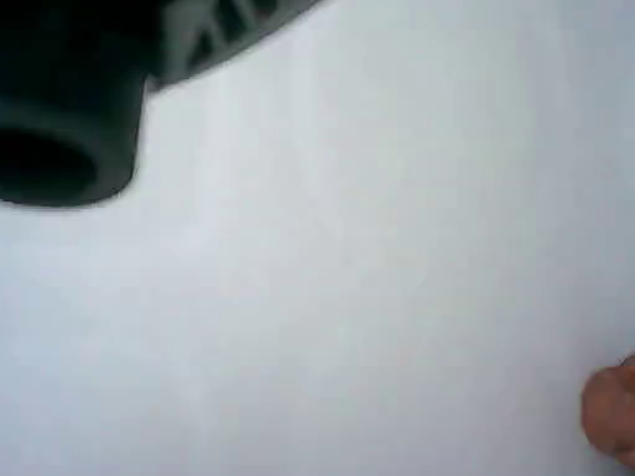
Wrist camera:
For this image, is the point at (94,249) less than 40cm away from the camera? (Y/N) Y
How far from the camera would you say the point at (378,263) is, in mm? 235
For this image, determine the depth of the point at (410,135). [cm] 23
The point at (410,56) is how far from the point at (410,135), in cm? 3
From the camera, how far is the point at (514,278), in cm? 24
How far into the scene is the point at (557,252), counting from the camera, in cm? 24
